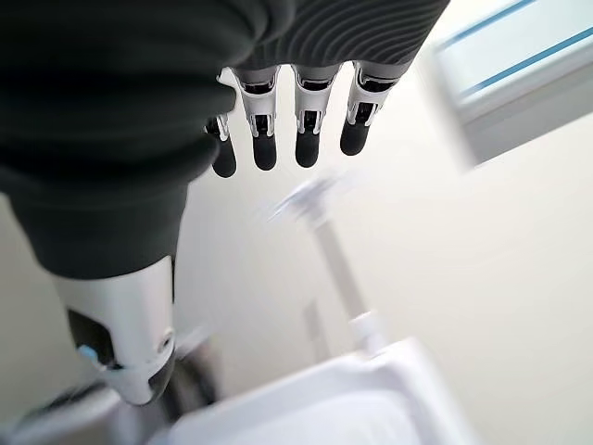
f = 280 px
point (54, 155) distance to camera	4.3 cm.
